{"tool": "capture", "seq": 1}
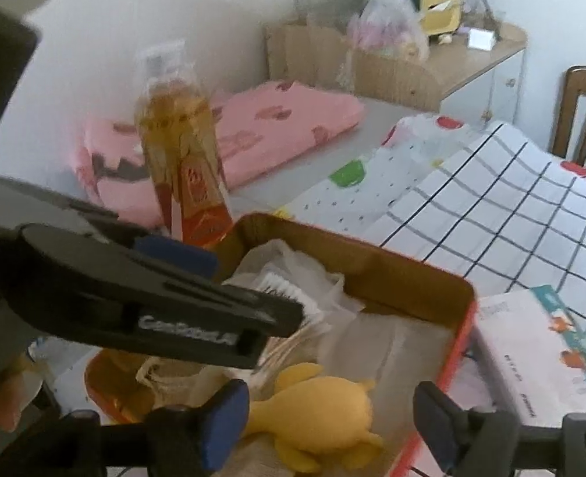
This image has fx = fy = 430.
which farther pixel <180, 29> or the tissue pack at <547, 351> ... pixel <180, 29>
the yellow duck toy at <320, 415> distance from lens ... 20.7cm
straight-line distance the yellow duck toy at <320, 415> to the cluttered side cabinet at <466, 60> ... 77.2cm
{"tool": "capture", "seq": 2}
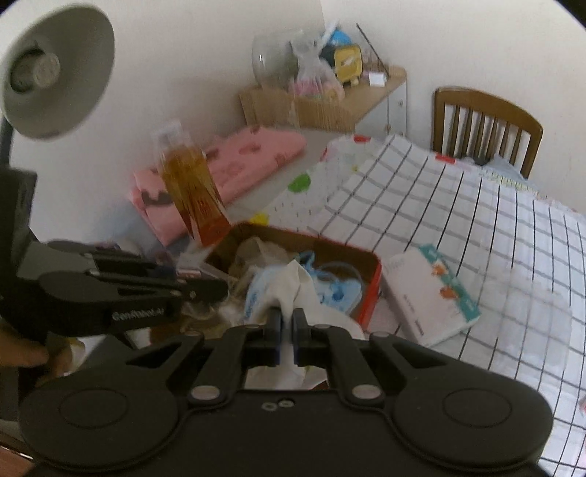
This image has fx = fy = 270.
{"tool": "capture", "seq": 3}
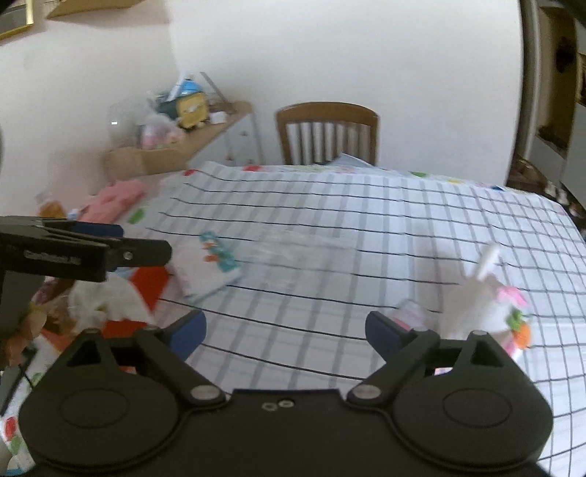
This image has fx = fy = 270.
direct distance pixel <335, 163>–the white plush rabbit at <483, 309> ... 94.1cm
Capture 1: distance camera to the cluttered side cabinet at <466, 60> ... 75.3cm
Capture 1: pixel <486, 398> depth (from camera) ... 25.2cm
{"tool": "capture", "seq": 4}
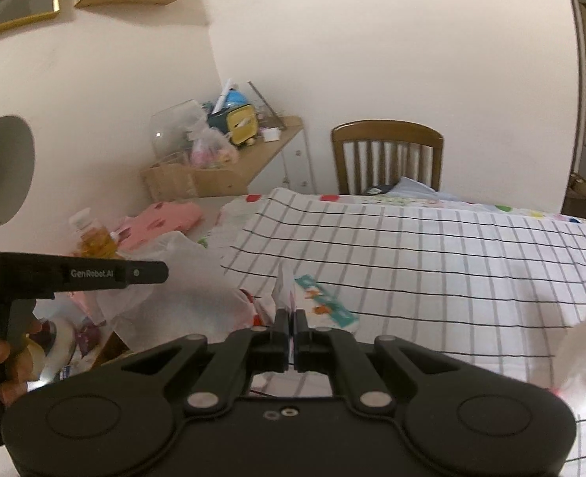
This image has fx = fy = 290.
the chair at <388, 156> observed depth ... 112.5cm
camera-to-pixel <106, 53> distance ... 59.7cm
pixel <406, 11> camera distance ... 79.1cm
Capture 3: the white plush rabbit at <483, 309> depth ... 18.8cm
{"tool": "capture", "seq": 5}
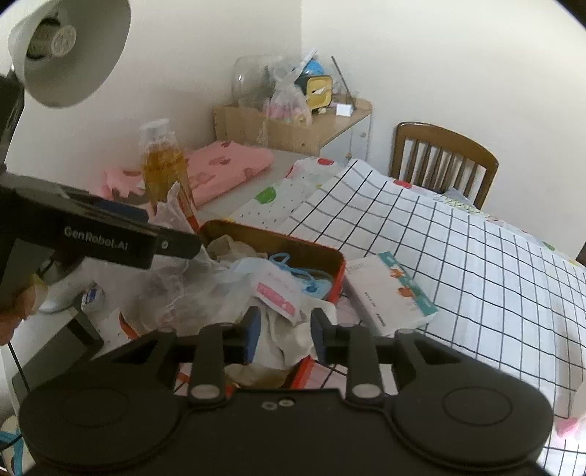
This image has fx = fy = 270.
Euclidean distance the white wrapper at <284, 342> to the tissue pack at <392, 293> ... 15.9cm
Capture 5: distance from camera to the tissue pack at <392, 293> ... 30.0cm
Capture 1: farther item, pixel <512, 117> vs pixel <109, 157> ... pixel <512, 117>
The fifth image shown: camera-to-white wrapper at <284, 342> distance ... 20.4cm
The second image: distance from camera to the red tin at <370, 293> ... 23.6cm
